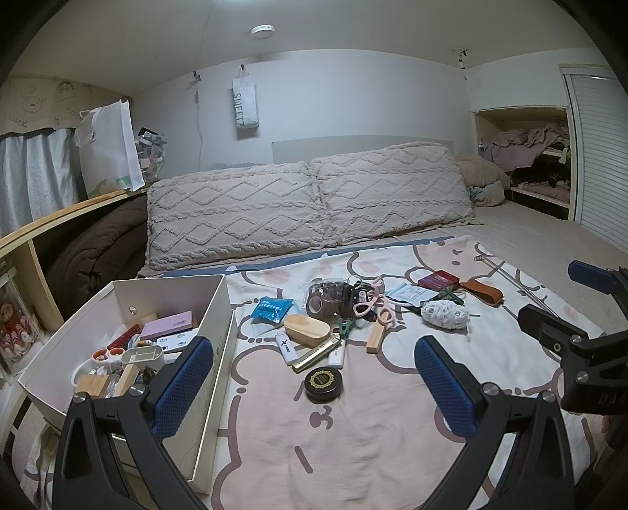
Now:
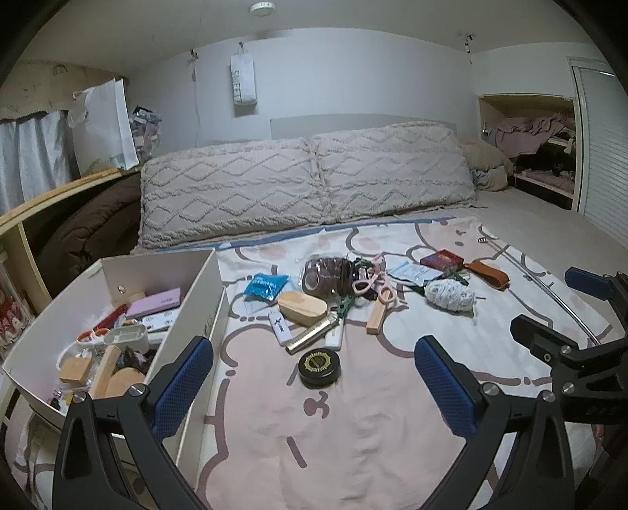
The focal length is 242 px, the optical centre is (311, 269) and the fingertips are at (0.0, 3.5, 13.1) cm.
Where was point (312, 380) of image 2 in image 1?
[317, 396]
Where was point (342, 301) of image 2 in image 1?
[344, 323]
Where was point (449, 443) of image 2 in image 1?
[444, 447]
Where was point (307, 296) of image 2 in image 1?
[311, 319]
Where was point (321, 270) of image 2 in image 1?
[324, 295]
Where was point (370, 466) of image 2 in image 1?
[370, 470]
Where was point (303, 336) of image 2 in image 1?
[308, 356]
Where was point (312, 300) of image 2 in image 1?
[315, 323]
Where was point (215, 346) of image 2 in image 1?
[225, 365]
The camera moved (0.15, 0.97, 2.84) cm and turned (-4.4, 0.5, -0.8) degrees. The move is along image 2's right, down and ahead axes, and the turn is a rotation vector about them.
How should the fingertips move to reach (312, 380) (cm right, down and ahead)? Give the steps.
Match in image 1: (317, 396)
Lens distortion: too large to triangulate
Estimated depth ≈ 24.5 cm
Right of the camera ≈ 0.1 cm
Down from the camera ≈ 12.2 cm
From the fingertips = (right, down, depth) − fingertips = (0.1, 12.2, 24.5) − (0.0, 3.5, 13.1) = (0.1, 8.7, 11.4) cm
Between the fingers? no
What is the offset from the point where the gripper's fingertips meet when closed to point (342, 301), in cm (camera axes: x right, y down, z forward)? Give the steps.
Match in image 1: (344, 323)
Lens distortion: small
Without the rotation = (344, 323) rotated by (4.4, -0.5, 0.8) degrees = (341, 304)
Parallax in y = 304 − 301 = 3 px, too small to triangulate
Estimated depth ≈ 36.1 cm
Right of the camera = (x − centre x) × depth / focal length = (342 − 311) × 36.1 / 242 = 4.6 cm
Down from the camera = (y − centre y) × depth / focal length = (301 − 269) × 36.1 / 242 = 4.8 cm
From the fingertips = (right, down, depth) − fingertips = (4.6, 4.8, 36.1) − (0.0, 3.5, 13.1) = (4.6, 1.3, 23.0) cm
Between the fingers? no
